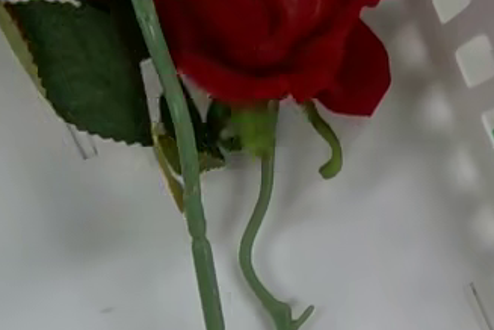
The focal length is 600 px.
Question: To push the green leaf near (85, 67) off the farther of the photo's left and right edges, which side of it do I poke, right or left?
Answer: Left.

Question: Which side edge of the image, left or right, would the green leaf reach first if pushed sideways along the shortest route out?
Answer: Left.

